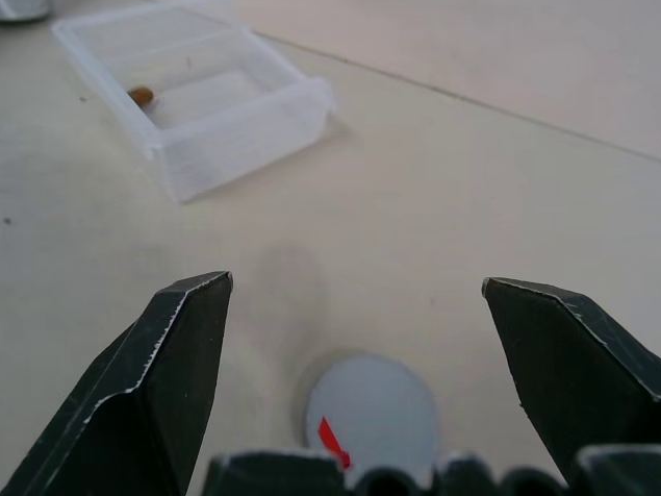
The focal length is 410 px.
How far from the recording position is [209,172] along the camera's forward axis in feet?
0.672

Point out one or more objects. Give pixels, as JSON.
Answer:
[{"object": "lid", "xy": [373, 415]}]

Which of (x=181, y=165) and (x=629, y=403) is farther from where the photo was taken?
(x=181, y=165)

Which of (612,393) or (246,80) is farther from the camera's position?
(246,80)

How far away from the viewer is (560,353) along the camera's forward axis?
0.074m

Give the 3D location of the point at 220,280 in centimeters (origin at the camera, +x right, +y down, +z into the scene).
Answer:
(-2.6, 0.8, 9.5)

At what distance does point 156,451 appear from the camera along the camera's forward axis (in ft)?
0.202

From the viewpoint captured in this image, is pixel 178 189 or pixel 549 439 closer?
pixel 549 439

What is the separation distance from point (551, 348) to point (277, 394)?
10.1 cm

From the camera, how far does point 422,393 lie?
14.7cm

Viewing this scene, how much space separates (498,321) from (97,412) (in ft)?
0.276

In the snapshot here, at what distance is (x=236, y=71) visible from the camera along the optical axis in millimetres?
270

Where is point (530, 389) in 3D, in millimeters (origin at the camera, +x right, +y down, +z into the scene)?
(41, 29, 84)

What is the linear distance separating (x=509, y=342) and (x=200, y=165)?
16.2 centimetres

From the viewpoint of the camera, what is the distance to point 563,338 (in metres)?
0.073

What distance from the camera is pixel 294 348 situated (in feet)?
0.529

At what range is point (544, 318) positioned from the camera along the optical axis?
78mm
